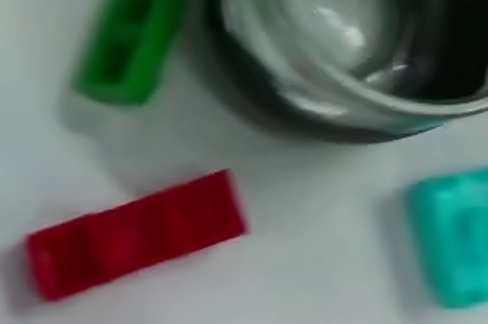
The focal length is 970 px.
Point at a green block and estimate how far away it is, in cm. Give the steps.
Pixel: (143, 16)
Edge pixels: (100, 23), (169, 49)
Apparent size = √((169 − 100)² + (49 − 23)²) = 74 px
Actual size ≈ 1.8 cm
Distance = focal length × actual size ÷ apparent size = 970 × 1.8 ÷ 74 = 23.6 cm
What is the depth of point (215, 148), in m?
0.238
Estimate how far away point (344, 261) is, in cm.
23.9
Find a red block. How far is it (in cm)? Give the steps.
Pixel: (86, 251)
Edge pixels: (31, 271), (237, 202)
Apparent size = √((237 − 31)² + (271 − 202)²) = 217 px
Actual size ≈ 5.0 cm
Distance = focal length × actual size ÷ apparent size = 970 × 5.0 ÷ 217 = 22.4 cm
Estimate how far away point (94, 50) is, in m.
0.231
